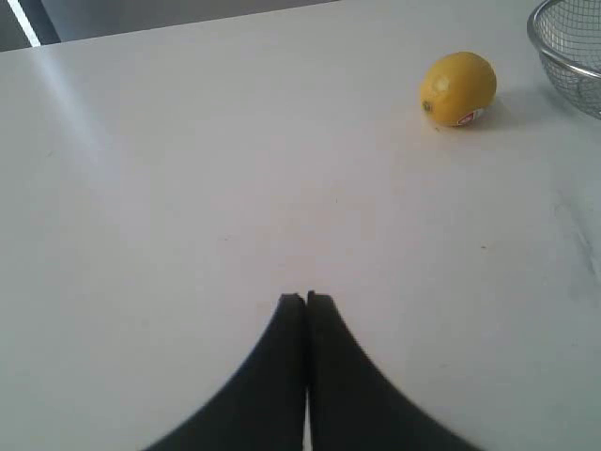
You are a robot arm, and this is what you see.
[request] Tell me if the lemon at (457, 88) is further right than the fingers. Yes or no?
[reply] yes
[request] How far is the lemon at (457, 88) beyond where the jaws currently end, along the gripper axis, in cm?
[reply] 27cm
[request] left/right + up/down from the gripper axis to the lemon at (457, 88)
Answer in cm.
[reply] right by 12cm; up by 3cm
